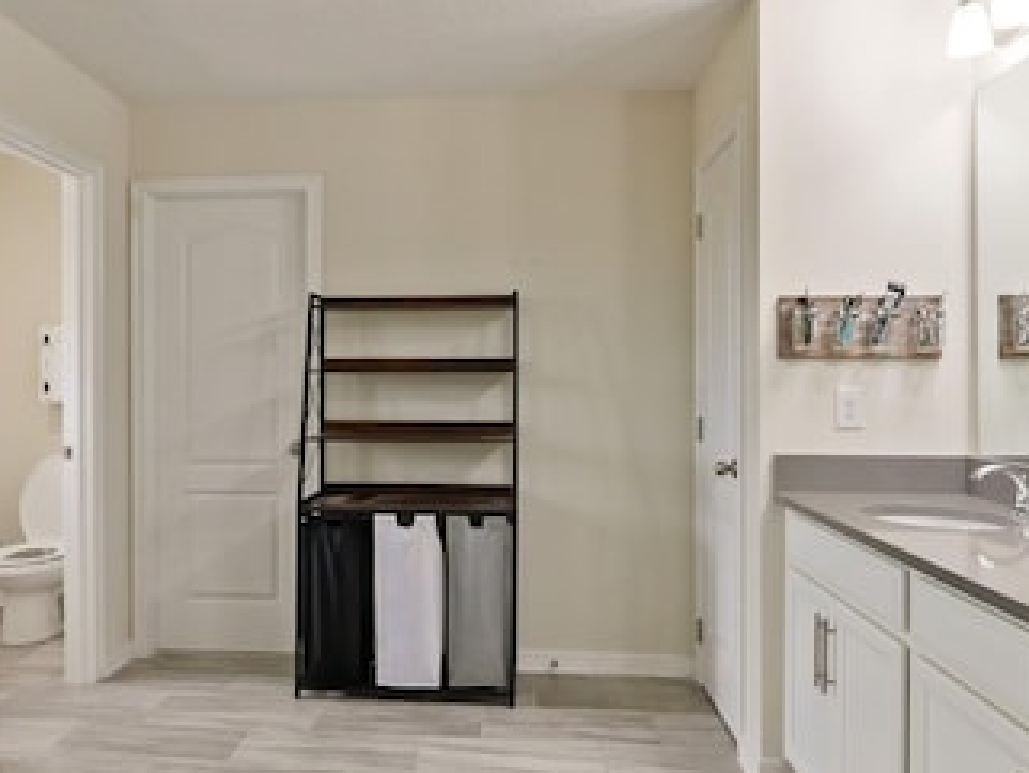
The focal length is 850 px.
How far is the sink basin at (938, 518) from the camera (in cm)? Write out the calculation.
Endpoints: (870, 514), (1006, 525)
Actual size ≈ 35.5 cm
Size in the image = √((1006 − 870)² + (525 − 514)²) = 136 px
Depth = focal length × actual size / size in the image = 850 × 35.5 / 136 = 221.9 cm
